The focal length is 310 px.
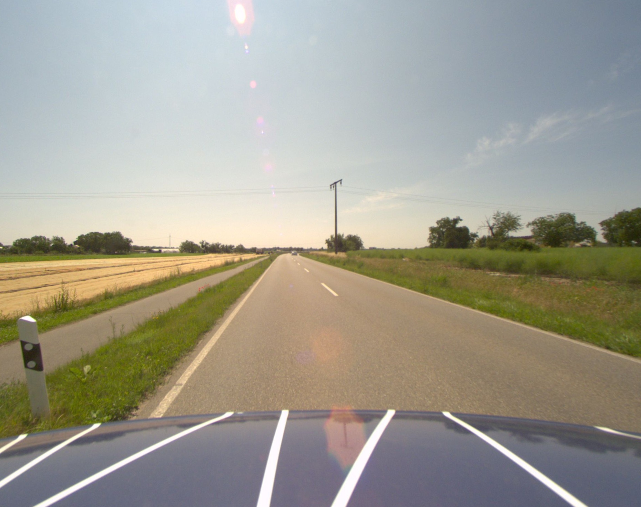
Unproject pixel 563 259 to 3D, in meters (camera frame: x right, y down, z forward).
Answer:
(15.25, 0.37, 21.91)

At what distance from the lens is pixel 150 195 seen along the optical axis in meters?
39.0

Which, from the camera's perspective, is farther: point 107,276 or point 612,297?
point 107,276

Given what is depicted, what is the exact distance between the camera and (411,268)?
75.8 ft

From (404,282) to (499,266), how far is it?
50.4 feet

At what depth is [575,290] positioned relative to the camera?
12.0 meters

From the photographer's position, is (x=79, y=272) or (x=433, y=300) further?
(x=79, y=272)

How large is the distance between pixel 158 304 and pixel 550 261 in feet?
76.9

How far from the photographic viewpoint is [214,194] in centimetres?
4205

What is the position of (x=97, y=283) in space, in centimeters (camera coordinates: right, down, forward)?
(-1742, 232, 2255)

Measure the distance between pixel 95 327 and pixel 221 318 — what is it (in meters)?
4.23

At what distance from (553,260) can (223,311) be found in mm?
22304

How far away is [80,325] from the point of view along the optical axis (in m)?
8.59

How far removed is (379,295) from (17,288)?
81.6ft

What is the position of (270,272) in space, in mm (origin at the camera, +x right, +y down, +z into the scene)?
(-3880, 1414, 22926)

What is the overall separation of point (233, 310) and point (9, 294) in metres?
18.9

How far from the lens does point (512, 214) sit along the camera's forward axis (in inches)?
2699

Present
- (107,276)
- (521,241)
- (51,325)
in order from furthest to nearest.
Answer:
1. (521,241)
2. (107,276)
3. (51,325)

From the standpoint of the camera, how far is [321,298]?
10.7 m

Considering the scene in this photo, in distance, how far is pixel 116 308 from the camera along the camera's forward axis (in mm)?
11000

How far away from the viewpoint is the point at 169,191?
37663 mm

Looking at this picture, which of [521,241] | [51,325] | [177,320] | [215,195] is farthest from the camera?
[521,241]

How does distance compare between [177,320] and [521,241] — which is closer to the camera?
[177,320]
